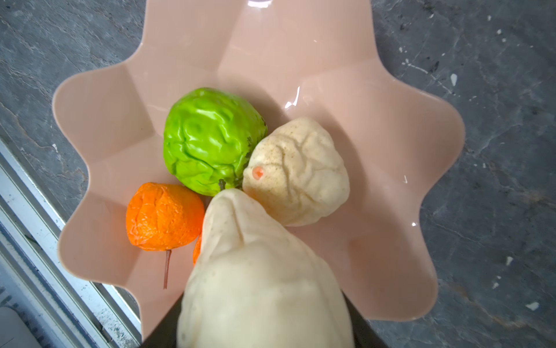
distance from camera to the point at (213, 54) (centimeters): 14.2
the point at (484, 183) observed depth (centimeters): 17.3
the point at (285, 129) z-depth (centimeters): 11.5
